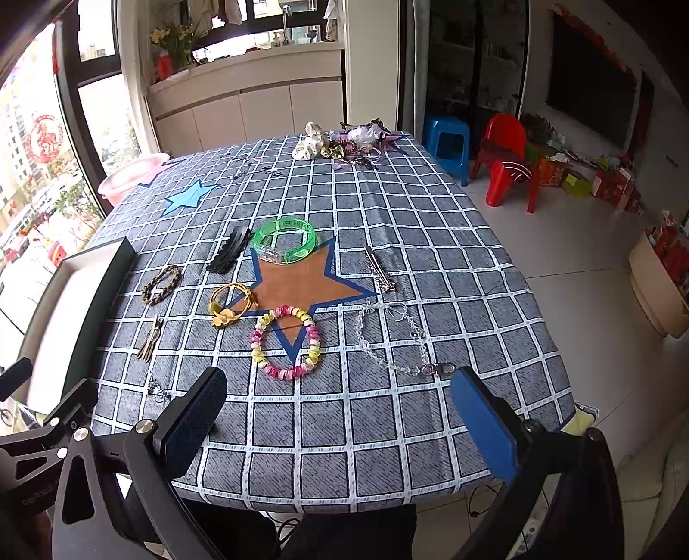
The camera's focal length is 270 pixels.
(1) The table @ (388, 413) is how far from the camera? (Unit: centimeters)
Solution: Around 19.0 cm
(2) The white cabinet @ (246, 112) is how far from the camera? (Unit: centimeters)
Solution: Around 116.7 cm
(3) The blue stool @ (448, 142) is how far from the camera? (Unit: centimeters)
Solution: Around 134.6 cm
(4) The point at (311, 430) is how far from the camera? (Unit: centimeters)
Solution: Around 18.4 cm
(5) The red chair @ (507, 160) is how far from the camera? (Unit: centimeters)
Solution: Around 116.2 cm
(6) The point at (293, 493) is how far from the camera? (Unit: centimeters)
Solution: Around 15.0 cm
